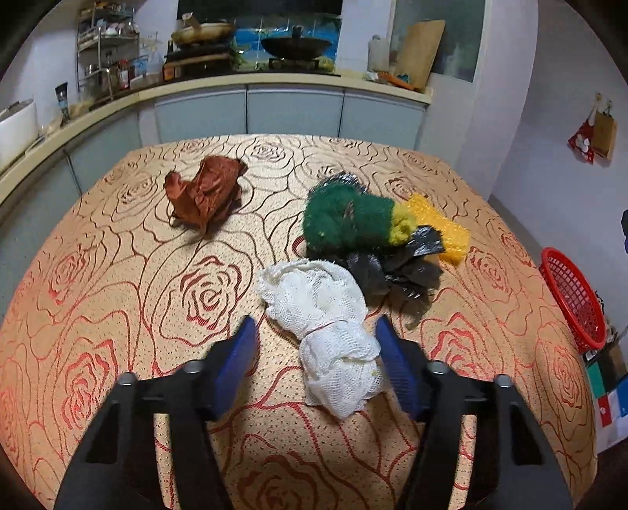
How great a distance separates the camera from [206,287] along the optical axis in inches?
6.32

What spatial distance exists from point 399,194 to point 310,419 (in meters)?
0.26

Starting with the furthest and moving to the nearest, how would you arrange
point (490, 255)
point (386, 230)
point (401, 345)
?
1. point (490, 255)
2. point (386, 230)
3. point (401, 345)

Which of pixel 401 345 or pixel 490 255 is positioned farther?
pixel 490 255

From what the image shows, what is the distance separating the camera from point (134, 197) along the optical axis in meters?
0.24

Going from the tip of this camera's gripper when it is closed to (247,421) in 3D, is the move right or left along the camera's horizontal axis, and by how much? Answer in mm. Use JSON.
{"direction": "left", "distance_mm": 35}

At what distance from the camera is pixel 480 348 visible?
142mm

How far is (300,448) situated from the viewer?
3.78 inches

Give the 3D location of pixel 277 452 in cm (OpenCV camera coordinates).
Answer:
(-1.8, 9.7, 9.3)

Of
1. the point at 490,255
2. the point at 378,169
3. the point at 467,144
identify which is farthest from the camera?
the point at 467,144

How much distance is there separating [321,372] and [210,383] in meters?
0.04

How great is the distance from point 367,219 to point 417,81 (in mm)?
1075

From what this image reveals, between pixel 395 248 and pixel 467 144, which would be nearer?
pixel 395 248

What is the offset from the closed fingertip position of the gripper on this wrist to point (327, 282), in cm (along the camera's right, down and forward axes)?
(0.8, -2.2, 1.1)

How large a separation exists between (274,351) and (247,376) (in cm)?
2.2

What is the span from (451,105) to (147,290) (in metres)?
1.05

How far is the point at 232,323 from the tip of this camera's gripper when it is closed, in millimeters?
53

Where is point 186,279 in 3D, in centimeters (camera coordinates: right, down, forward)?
(-9.5, 1.4, 16.4)

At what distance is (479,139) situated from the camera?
67.6 cm

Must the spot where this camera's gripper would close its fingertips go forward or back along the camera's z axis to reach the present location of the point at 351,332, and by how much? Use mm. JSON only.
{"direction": "back", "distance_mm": 25}

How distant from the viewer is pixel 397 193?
28.2 cm

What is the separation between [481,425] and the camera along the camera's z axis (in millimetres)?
52

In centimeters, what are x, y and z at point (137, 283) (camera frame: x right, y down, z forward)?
(-14.0, 1.8, 15.4)

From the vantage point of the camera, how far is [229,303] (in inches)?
6.08

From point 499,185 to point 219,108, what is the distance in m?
2.38

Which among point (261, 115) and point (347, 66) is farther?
point (347, 66)

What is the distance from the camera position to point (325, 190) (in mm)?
160
